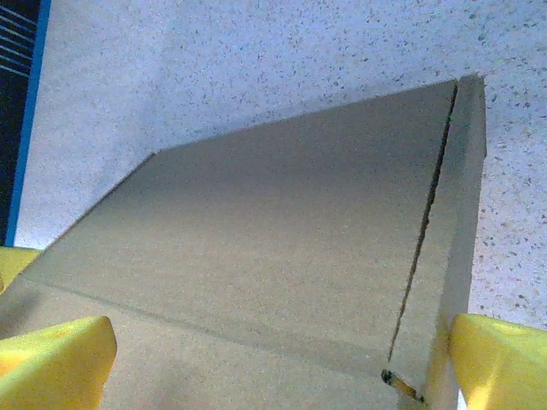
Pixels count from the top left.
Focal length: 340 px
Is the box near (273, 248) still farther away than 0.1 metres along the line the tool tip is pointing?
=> no
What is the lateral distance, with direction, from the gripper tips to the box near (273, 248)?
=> 0.002 metres to the left
